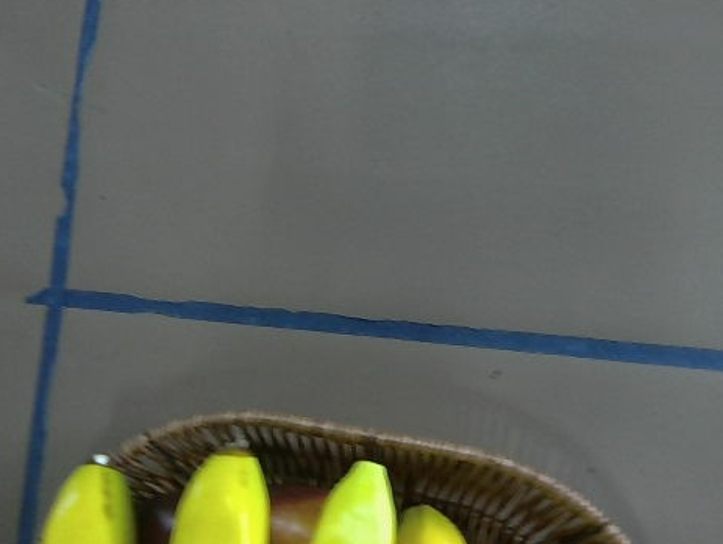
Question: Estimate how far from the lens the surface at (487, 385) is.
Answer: About 368 mm from the camera.

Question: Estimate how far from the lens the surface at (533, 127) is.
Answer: About 379 mm from the camera.

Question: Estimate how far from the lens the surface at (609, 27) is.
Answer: About 379 mm from the camera.

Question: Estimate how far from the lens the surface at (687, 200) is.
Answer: About 365 mm from the camera.

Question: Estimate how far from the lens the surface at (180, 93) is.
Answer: About 405 mm from the camera.

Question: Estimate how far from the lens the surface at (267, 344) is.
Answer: About 384 mm from the camera.

